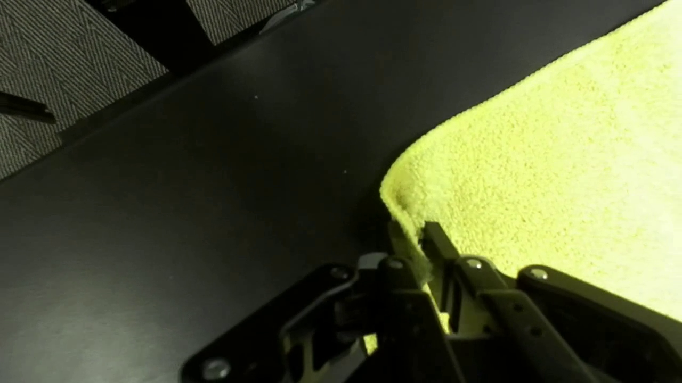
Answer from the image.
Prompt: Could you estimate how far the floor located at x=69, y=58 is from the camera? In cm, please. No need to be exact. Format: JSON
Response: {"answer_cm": 84}

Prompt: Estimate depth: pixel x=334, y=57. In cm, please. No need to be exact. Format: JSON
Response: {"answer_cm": 17}

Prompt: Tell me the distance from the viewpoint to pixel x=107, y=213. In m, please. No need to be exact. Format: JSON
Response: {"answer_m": 0.16}

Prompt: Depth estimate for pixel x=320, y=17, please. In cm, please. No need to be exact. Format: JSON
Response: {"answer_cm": 17}

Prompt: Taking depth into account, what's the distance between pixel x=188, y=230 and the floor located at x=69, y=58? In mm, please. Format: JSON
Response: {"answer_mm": 905}

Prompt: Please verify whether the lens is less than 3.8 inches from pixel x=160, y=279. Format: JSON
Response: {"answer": false}

